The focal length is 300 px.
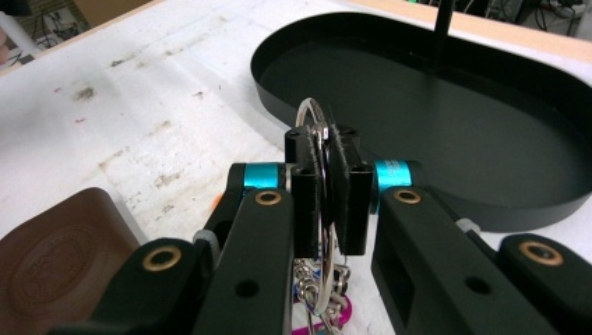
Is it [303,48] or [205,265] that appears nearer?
[205,265]

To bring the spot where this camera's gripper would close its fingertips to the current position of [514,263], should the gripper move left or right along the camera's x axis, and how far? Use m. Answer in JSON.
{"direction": "right", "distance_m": 0.031}

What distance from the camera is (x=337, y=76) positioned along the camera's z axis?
0.309 meters

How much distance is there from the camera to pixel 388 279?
0.075 m

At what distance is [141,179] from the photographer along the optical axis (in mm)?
261

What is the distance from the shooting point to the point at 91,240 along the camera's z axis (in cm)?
19.4

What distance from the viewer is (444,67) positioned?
0.285 meters

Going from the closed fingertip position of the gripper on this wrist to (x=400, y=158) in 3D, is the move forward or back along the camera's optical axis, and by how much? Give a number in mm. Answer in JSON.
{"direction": "forward", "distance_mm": 119}

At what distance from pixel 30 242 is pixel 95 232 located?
4.6 centimetres

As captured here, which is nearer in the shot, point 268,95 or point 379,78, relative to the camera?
point 268,95

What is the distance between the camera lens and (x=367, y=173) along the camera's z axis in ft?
0.267

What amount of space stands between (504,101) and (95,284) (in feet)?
1.061

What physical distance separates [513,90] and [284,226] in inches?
10.92

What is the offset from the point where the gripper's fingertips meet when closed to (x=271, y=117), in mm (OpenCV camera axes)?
(-32, -53, 173)

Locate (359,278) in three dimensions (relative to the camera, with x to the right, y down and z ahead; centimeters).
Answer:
(3.8, 6.6, 18.0)

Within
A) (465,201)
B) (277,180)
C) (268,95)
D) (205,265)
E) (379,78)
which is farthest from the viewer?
(379,78)

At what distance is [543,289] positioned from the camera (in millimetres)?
50

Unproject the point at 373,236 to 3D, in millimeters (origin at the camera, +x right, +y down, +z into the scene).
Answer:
(50, 45, 197)

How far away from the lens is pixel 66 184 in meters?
0.271

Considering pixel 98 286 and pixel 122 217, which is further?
pixel 122 217

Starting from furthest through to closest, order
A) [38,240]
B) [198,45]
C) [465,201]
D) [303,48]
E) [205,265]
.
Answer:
[198,45], [303,48], [38,240], [465,201], [205,265]

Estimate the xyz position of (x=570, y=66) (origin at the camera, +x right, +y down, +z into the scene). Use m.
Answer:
(0.243, -0.089, 0.267)

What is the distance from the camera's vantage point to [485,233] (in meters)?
0.186

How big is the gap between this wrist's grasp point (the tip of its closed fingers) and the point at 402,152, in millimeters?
143

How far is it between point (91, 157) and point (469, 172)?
329 mm

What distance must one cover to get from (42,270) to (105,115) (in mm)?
196

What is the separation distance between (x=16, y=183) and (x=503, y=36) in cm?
52.0
